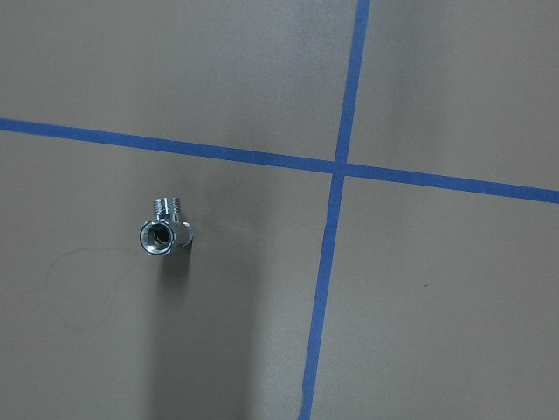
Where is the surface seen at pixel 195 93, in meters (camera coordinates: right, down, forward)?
(-0.068, -0.094, 0.329)

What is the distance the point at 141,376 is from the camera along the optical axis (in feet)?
1.10

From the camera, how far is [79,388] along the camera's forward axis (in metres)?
0.34

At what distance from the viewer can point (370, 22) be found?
1.058 feet

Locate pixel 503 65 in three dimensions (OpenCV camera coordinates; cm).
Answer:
(17.7, -11.3, 31.8)

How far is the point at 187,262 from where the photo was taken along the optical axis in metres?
0.33

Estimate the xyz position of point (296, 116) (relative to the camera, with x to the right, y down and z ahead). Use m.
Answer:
(0.015, -0.074, 0.325)

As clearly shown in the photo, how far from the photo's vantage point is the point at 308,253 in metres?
0.33

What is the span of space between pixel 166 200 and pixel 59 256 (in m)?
0.12

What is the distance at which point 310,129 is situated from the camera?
1.066 feet

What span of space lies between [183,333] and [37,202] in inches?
6.45

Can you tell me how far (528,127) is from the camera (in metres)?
0.32

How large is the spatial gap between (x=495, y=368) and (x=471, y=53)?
0.25m

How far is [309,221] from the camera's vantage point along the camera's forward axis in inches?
12.85

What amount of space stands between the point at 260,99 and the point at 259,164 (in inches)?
2.08

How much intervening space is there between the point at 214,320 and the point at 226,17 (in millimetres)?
246

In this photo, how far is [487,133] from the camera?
319mm

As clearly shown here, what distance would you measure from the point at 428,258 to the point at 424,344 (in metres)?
0.07
